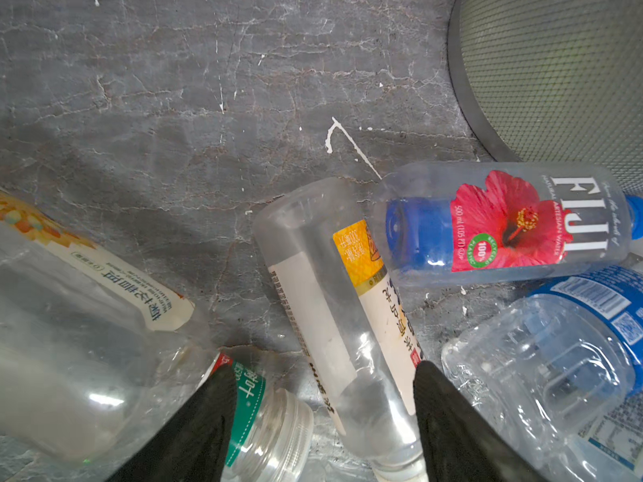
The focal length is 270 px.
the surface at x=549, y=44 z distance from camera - 14 centimeters
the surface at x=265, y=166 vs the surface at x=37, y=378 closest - the surface at x=37, y=378
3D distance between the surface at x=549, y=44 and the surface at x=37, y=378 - 28 centimeters
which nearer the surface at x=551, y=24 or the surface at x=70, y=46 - the surface at x=551, y=24
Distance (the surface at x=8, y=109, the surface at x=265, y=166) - 15 centimeters
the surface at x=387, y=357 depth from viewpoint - 12 centimeters
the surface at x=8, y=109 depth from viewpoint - 16 centimeters
